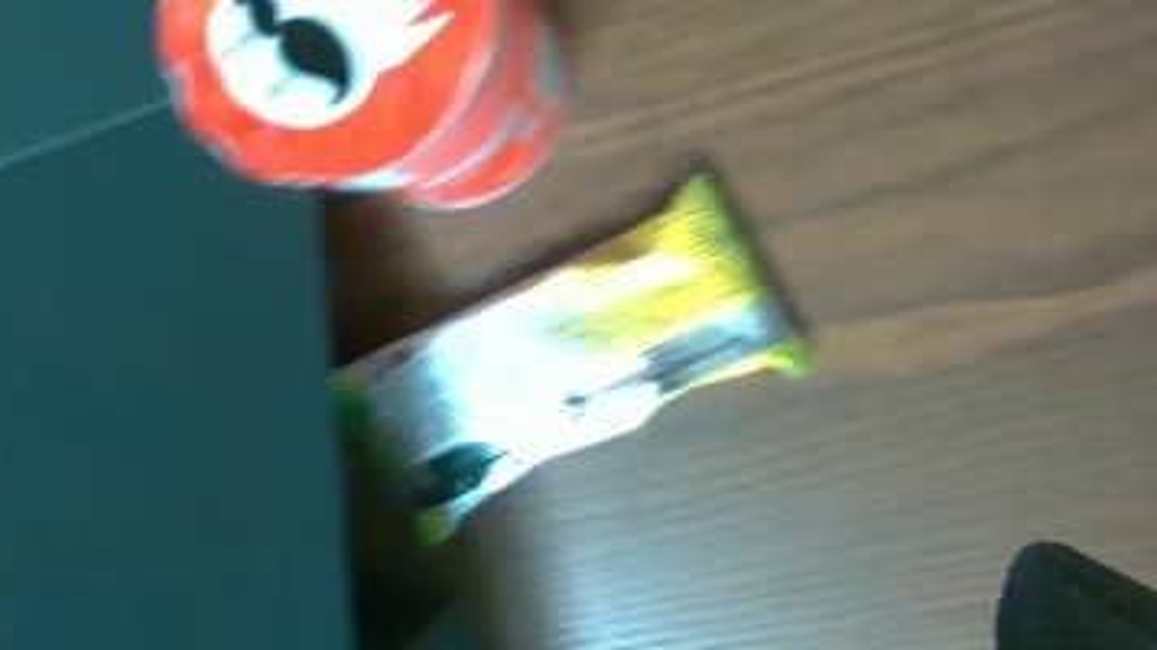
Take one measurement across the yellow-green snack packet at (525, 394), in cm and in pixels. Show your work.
Real size ≈ 11.4 cm
Endpoints: (390, 468), (761, 267)
Size in pixels = sqrt((761 - 390)^2 + (468 - 267)^2) = 422 px
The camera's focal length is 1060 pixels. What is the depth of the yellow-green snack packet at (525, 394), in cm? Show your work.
Distance from the camera = focal length * real size / size in pixels = 1060 * 11.4 / 422 = 28.6 cm
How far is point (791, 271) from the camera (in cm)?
28.4
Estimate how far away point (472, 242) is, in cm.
30.5
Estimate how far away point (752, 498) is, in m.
0.285
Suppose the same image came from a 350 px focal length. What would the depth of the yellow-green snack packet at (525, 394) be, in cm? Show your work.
Distance from the camera = focal length * real size / size in pixels = 350 * 11.4 / 422 = 9.5 cm
